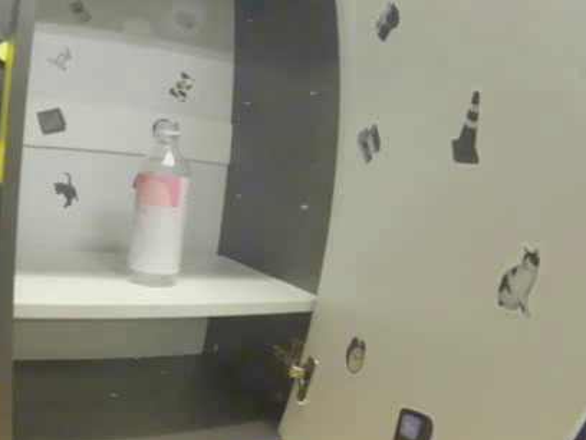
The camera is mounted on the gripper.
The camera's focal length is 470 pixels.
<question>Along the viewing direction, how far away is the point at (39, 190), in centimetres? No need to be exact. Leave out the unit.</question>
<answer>62</answer>
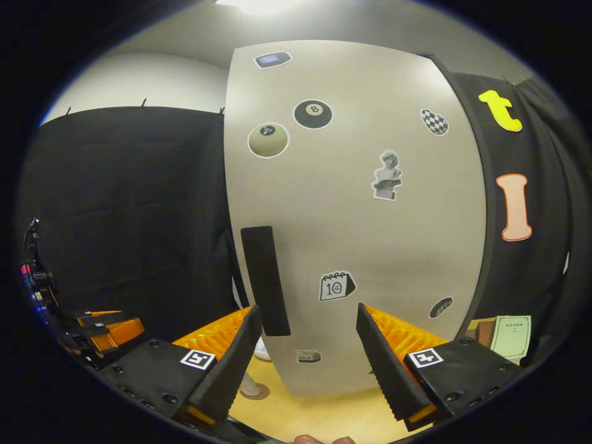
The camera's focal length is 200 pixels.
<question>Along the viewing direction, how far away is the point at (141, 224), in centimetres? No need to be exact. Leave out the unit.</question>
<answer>76</answer>
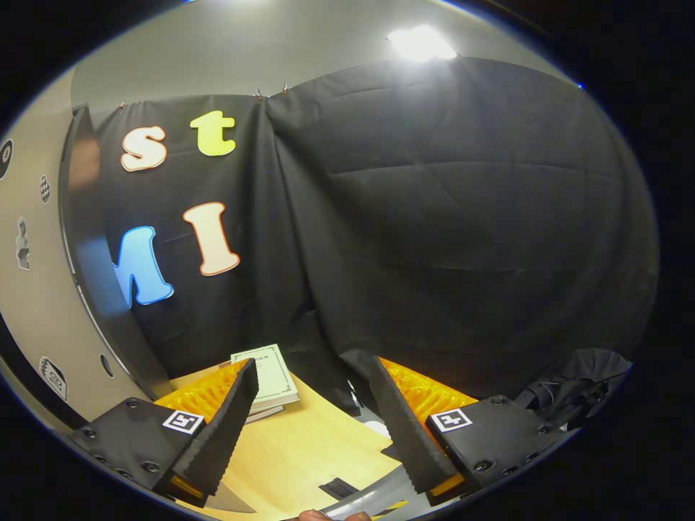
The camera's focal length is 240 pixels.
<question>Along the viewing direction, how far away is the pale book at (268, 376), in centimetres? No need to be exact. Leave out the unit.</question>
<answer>54</answer>
